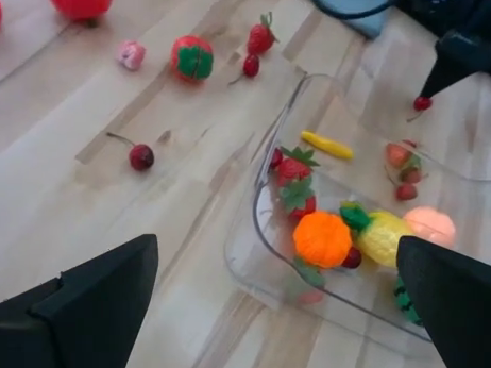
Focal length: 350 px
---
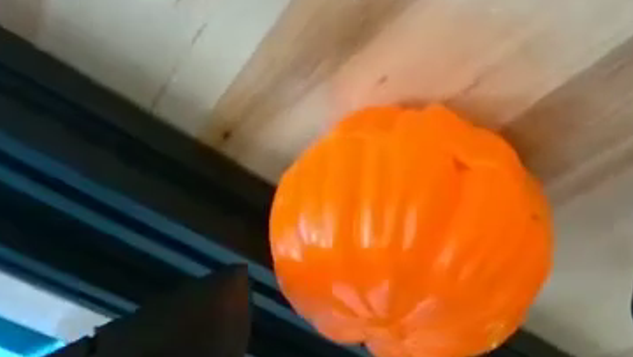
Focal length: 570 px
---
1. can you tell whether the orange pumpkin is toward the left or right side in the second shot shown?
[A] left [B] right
[B] right
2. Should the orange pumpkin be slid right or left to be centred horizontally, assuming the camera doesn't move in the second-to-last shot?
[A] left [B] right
[A] left
